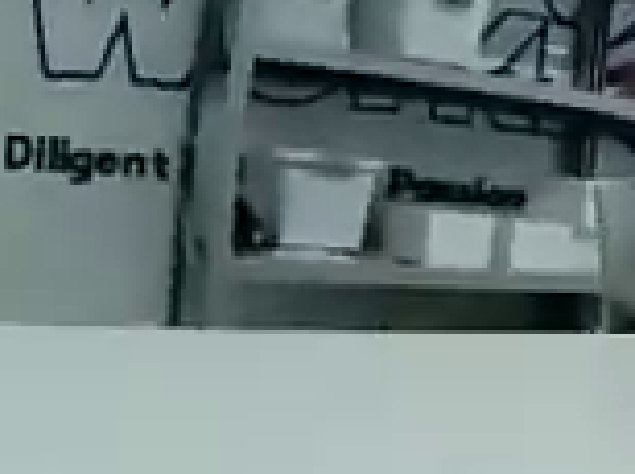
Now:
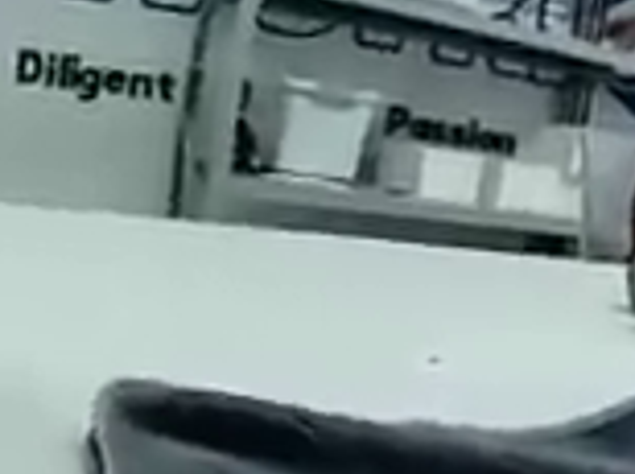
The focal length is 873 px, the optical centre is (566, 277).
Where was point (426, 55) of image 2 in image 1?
[426, 115]
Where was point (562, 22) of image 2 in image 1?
[562, 72]
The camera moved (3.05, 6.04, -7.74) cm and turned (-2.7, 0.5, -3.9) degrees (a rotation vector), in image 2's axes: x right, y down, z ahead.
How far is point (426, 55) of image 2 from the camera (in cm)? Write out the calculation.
Same point in image 1: (426, 115)
Lens distortion: too large to triangulate
Estimated depth ≈ 296.4 cm
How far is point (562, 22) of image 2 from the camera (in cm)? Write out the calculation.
Same point in image 1: (562, 72)
Lens distortion: too large to triangulate
Estimated depth ≈ 326.4 cm
